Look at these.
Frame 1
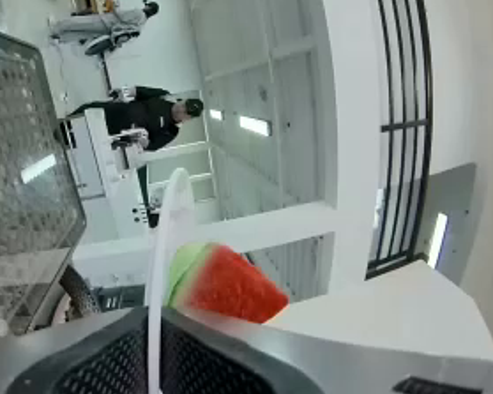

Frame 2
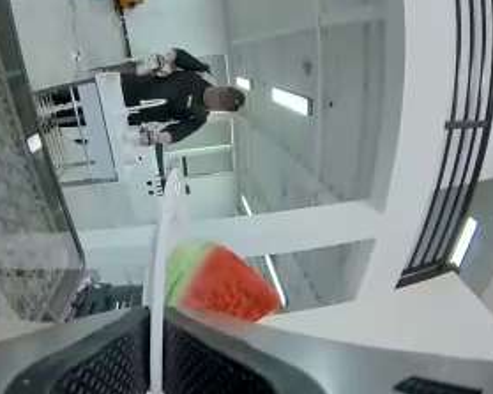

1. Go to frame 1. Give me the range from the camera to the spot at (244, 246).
223 centimeters
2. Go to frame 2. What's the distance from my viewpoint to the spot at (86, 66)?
265 centimeters
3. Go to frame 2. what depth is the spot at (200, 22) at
500 centimeters
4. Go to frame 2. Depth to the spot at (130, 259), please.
168 centimeters
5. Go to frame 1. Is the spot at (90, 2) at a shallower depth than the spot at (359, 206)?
no
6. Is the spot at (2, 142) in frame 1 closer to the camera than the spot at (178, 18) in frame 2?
yes
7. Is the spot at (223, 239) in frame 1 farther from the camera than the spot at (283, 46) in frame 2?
no
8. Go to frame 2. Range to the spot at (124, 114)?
137 centimeters
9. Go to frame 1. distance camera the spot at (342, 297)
274 centimeters
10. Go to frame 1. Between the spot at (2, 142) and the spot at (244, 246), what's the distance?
198 centimeters
